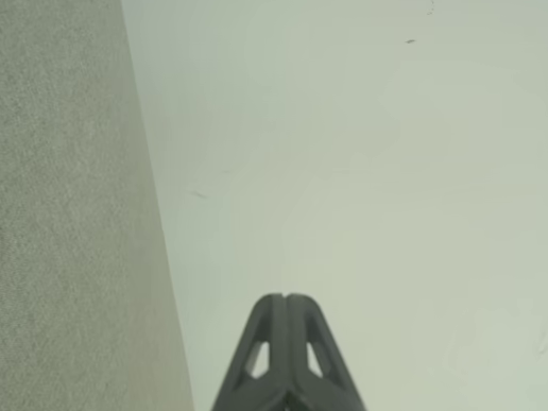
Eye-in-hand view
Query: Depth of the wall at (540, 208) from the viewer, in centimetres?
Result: About 51.2 cm
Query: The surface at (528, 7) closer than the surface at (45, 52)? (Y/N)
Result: N
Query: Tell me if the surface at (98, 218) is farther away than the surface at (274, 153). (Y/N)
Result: N
